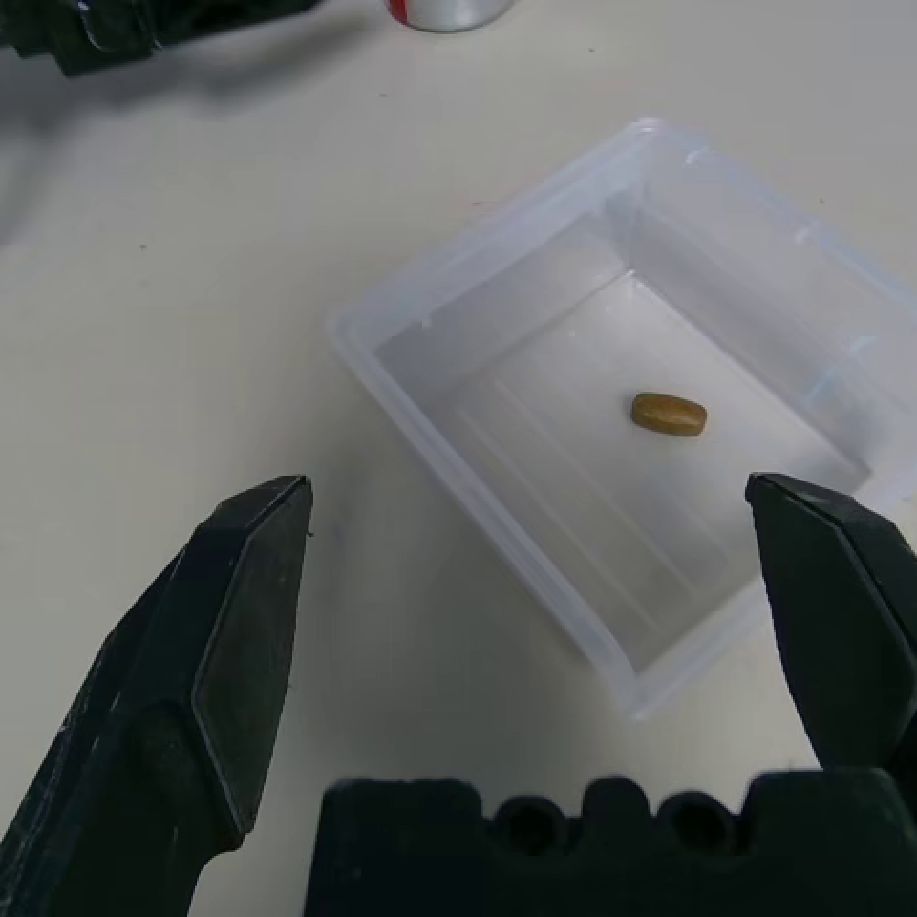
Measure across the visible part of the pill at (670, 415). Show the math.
Actual span: about 2.0 cm
Edge pixels: (629, 407), (706, 422)
Span in pixels = sqrt((706 - 629)^2 + (422 - 407)^2) = 78 px
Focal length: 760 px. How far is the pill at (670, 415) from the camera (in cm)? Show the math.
Depth = focal length * actual span / span in pixels = 760 * 2.0 / 78 = 19.5 cm
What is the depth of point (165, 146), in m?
0.292
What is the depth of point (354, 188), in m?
0.268
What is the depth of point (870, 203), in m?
0.239
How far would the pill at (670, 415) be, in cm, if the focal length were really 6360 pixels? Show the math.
Depth = focal length * actual span / span in pixels = 6360 * 2.0 / 78 = 163.1 cm
